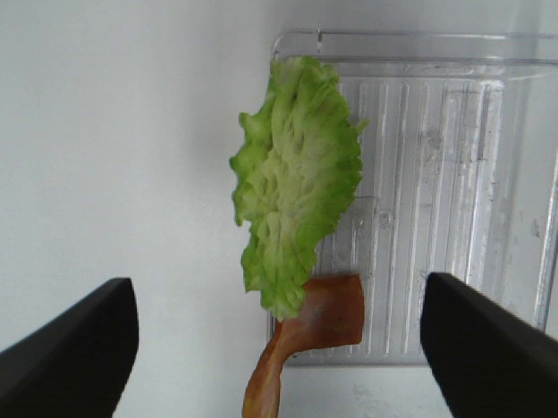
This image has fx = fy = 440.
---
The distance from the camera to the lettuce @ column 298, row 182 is 21.1 centimeters.
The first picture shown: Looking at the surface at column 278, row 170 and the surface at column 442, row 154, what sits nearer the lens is the surface at column 278, row 170.
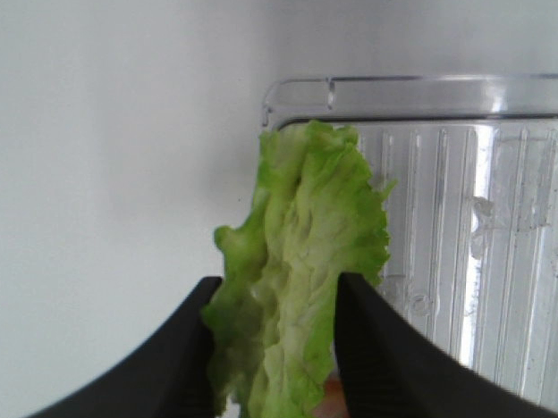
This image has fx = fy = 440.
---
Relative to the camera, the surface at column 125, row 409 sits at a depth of 6.4 centimeters.
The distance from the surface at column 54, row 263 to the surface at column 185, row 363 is 13.4 centimeters.
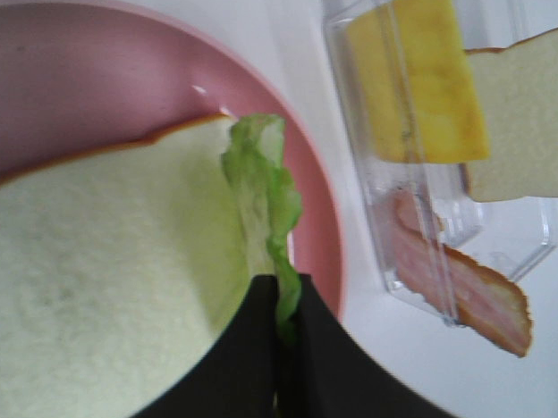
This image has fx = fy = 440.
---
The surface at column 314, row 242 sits 22.3 centimeters from the camera.
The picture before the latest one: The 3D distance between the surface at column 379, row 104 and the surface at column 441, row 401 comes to 13.1 centimeters.
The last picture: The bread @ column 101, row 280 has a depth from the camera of 15.8 centimeters.
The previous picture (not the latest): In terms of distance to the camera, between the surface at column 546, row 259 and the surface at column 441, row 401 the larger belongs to the surface at column 546, row 259.
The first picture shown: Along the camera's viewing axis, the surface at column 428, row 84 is 23.5 centimeters out.
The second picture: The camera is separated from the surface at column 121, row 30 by 16.5 centimeters.
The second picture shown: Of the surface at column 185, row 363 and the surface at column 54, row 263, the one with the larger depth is the surface at column 54, row 263.
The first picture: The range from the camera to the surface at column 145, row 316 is 26.0 centimeters.
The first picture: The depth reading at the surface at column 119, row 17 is 22.1 centimeters.
